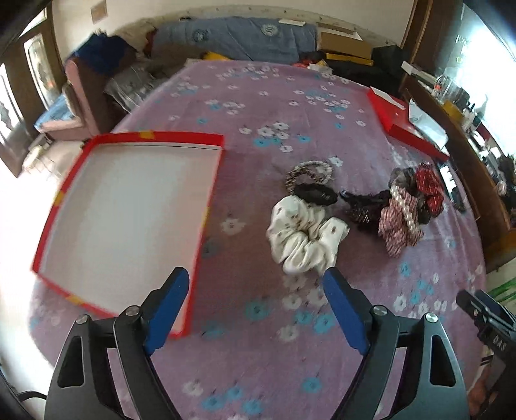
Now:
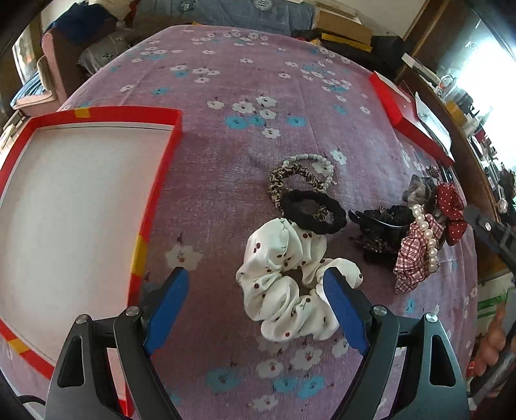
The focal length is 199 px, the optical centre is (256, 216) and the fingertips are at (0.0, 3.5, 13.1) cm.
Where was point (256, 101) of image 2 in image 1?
[274, 127]
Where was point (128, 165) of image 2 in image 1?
[190, 172]
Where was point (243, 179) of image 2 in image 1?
[269, 179]
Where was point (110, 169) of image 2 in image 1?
[176, 174]
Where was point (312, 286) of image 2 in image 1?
[317, 239]
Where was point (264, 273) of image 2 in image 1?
[284, 228]
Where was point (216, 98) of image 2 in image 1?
[245, 126]
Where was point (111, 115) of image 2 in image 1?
[170, 137]
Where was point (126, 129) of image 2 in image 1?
[183, 148]
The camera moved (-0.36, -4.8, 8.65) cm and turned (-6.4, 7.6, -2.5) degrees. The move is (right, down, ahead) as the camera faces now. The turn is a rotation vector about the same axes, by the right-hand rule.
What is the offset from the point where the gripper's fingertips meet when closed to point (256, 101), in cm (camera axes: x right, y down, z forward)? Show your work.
Match in image 1: (274, 127)
Lens distortion: too large to triangulate
Depth ≈ 22.9 cm
Right of the camera ≈ 0.0 cm
Down from the camera ≈ -14.9 cm
From the fingertips = (right, down, depth) − fingertips = (0.0, -14.9, 22.9) − (0.0, 3.5, 13.1) = (0.0, -18.4, 9.8) cm
Would closing now pinch that exact spot? no
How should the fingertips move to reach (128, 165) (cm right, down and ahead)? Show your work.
Match in image 1: (190, 172)
Lens distortion: too large to triangulate
Depth ≈ 15.3 cm
Right of the camera ≈ -11.9 cm
Down from the camera ≈ -4.7 cm
From the fingertips = (right, down, depth) − fingertips = (-11.9, -4.7, 15.3) − (0.0, 3.5, 13.1) = (-11.9, -8.2, 2.2) cm
Would closing now pinch that exact spot? no
